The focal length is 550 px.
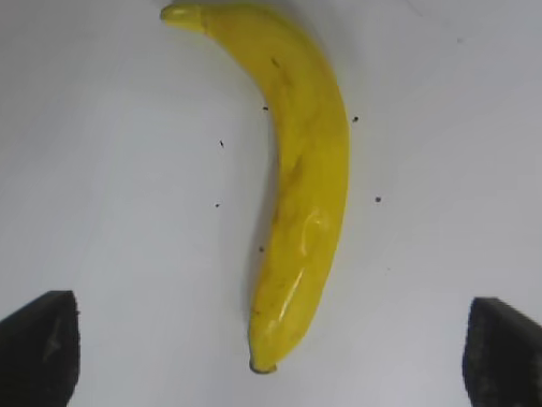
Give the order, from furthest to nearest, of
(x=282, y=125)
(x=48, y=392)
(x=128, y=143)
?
(x=128, y=143) → (x=282, y=125) → (x=48, y=392)

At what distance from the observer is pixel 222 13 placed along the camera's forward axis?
0.891 ft

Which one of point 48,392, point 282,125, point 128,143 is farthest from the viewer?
point 128,143

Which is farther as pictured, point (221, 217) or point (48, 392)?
point (221, 217)

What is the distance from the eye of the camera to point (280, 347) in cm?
27.6

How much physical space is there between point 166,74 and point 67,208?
94 millimetres

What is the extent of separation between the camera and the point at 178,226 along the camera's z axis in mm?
312

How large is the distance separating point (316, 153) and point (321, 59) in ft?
0.154

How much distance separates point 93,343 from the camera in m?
0.316

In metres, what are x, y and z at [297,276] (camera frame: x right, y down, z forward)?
(0.013, 0.035, 0.267)

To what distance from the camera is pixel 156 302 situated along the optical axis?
314 millimetres

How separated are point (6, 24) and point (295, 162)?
185mm

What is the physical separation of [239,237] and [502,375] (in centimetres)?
21.5

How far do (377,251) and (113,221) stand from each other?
0.150 metres

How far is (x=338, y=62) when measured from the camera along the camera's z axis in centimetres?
30.5

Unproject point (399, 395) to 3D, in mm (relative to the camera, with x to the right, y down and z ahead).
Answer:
(72, 108, 314)

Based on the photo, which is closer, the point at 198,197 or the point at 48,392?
the point at 48,392

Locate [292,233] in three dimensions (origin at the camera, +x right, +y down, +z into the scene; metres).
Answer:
(0.010, 0.015, 0.268)

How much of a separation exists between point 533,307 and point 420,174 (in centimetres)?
9.7

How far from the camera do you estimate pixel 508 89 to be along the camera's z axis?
0.304 m

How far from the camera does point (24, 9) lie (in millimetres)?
308

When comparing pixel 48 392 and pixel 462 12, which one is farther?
pixel 462 12

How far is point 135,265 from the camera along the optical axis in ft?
1.029
